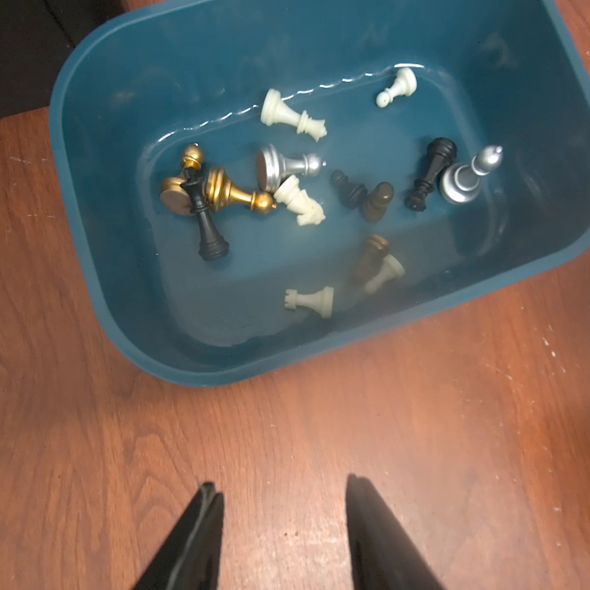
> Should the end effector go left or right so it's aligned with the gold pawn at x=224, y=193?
Left.
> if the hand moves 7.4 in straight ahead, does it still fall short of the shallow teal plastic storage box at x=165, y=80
No.
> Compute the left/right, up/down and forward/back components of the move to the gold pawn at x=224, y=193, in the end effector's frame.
Left: 1.5 in / up: 2.0 in / forward: 5.4 in.
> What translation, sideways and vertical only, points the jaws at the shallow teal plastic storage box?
Left: 2.7 in / up: 4.2 in.
